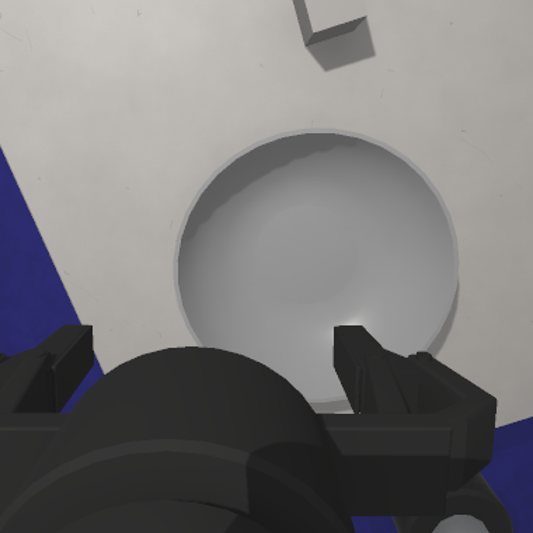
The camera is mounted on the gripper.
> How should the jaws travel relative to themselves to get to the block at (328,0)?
Approximately 0.065 metres to the right, 0.168 metres up and 0.112 metres forward.
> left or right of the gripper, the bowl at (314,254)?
Confirmed: right.
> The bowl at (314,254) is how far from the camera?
Around 0.304 metres.
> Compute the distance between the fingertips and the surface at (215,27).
I'd put it at 0.221 metres.
